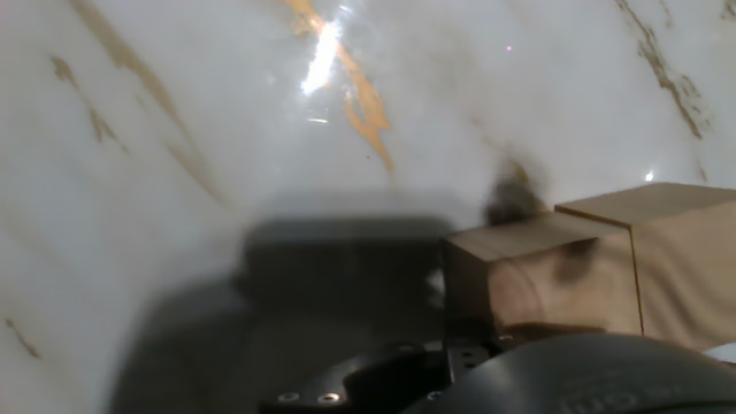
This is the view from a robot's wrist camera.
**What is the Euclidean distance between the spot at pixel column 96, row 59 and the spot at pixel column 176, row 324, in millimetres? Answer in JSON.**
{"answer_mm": 120}

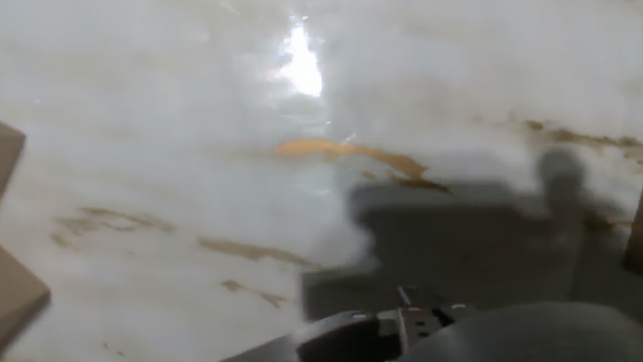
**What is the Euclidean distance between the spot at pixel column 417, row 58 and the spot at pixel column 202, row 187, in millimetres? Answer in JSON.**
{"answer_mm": 151}

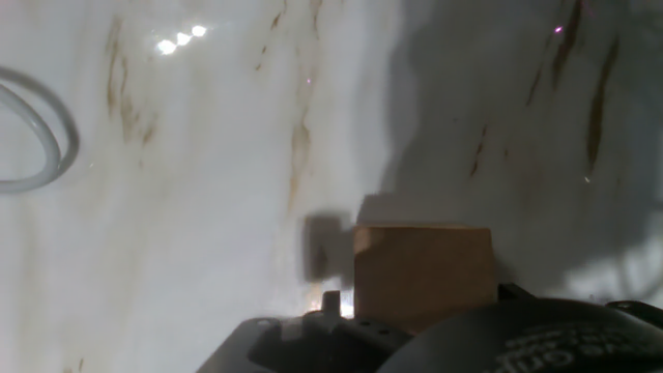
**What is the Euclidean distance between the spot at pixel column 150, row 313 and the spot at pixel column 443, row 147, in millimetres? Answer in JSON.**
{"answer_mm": 187}

